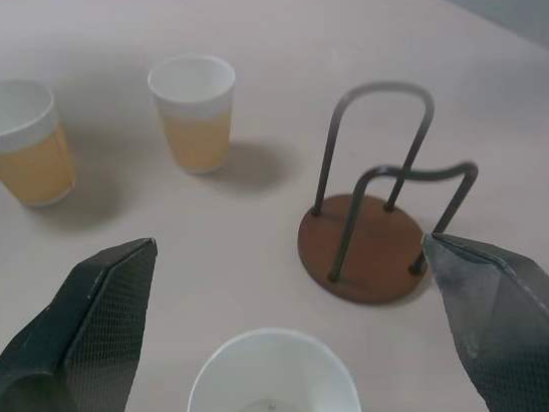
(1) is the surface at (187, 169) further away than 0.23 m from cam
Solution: Yes.
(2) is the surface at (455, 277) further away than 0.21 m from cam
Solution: No.
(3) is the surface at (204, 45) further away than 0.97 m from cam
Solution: No.
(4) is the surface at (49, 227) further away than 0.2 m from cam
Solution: Yes.
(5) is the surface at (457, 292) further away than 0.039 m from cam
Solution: Yes.
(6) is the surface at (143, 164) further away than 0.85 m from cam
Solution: No.
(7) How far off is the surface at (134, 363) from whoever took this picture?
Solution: 0.081 m.
